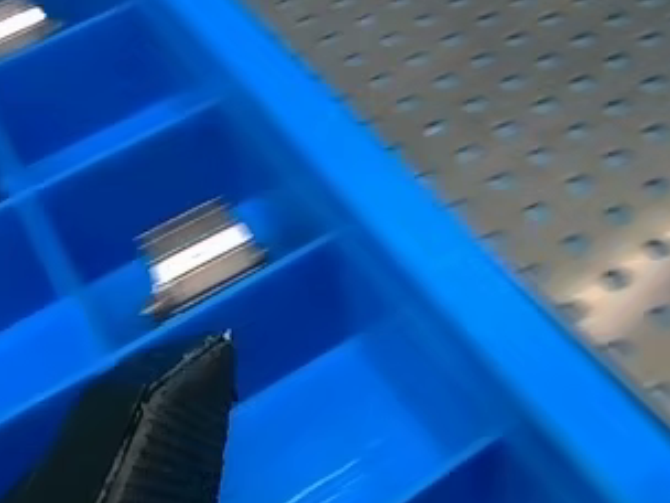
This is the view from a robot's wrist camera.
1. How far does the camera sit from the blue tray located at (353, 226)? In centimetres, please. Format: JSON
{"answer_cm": 15.9}
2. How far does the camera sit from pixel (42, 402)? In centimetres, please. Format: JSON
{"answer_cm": 16.4}
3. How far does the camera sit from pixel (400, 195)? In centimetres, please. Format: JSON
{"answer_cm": 15.4}
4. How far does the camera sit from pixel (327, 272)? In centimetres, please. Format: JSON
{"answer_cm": 18.3}
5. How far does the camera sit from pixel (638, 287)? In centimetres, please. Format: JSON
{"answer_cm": 21.9}
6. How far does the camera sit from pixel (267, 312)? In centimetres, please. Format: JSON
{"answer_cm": 18.3}
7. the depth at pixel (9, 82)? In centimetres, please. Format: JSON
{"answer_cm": 22.8}
